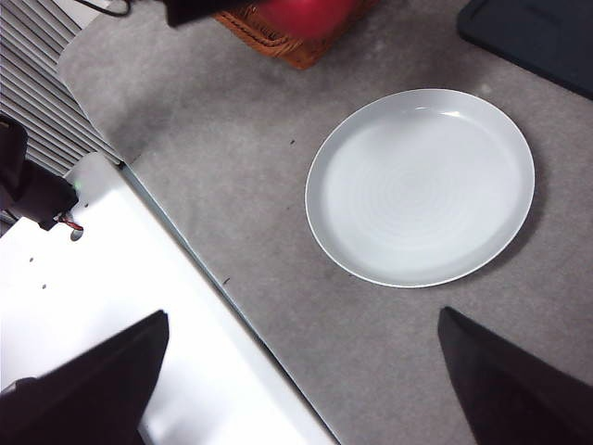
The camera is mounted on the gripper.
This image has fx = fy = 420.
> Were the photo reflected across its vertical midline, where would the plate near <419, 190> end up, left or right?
Left.
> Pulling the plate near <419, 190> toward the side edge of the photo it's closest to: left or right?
Right.
